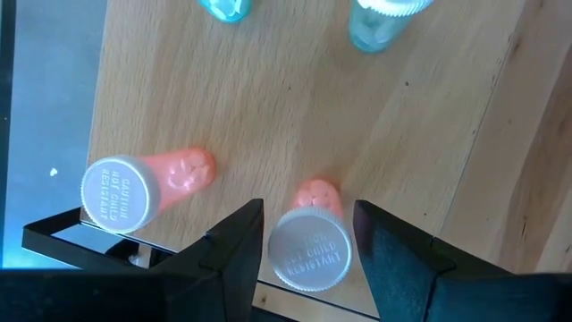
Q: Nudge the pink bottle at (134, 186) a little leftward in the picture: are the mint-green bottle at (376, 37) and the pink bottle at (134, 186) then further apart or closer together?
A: Further apart.
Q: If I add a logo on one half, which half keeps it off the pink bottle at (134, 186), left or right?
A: Right.
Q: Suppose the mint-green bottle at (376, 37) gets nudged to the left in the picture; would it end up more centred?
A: Yes.
